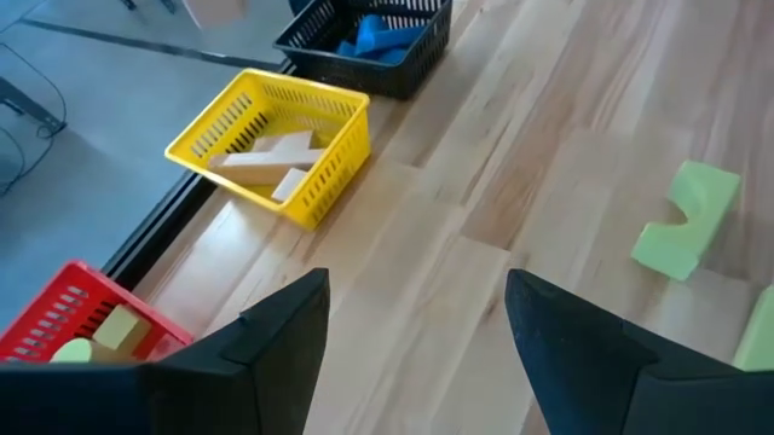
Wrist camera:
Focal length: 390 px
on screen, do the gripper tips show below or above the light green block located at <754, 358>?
above
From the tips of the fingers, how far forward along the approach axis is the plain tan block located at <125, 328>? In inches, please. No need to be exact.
6in
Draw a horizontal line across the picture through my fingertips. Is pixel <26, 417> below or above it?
below
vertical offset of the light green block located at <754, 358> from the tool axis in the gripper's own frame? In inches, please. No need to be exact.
3in down
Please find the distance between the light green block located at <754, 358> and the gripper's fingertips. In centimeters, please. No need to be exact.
19cm
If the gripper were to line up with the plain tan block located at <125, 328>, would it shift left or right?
left
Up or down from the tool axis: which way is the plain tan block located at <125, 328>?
down
